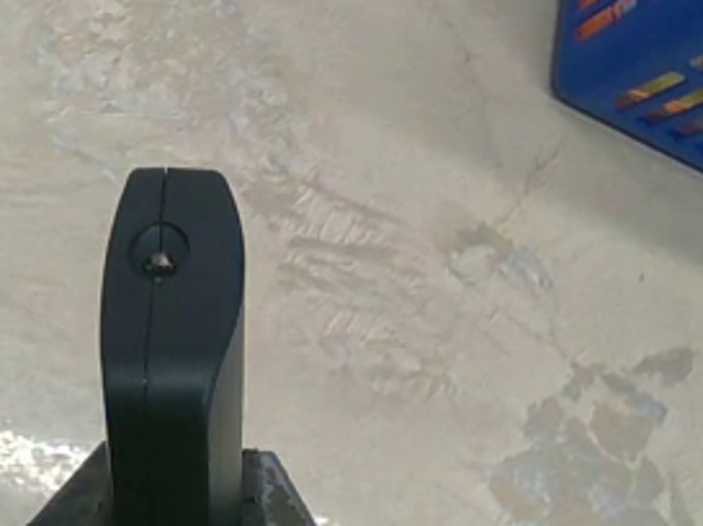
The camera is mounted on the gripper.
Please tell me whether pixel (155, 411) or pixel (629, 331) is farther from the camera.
Pixel (629, 331).
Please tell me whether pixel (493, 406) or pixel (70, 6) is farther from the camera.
Pixel (493, 406).
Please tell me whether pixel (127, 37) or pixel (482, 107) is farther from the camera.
Pixel (482, 107).
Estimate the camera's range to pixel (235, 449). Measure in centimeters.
9.7 cm.
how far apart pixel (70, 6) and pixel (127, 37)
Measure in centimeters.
2.0 cm.
